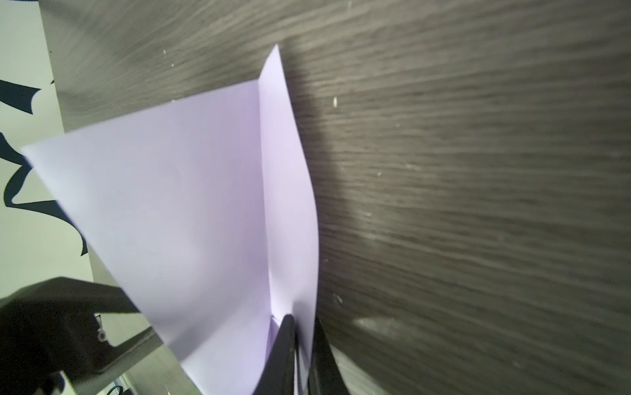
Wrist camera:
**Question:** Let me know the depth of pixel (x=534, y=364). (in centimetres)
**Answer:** About 5.6 centimetres.

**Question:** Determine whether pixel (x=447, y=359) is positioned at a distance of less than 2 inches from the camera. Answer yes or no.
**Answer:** no

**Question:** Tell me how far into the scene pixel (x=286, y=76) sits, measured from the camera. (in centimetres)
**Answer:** It's 8.5 centimetres away.

